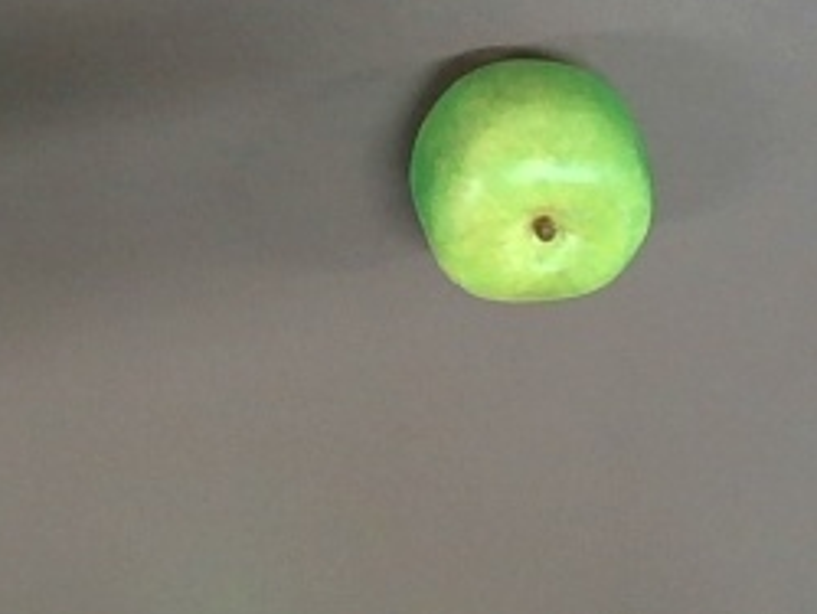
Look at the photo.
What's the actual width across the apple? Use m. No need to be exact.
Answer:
Just about 0.08 metres.
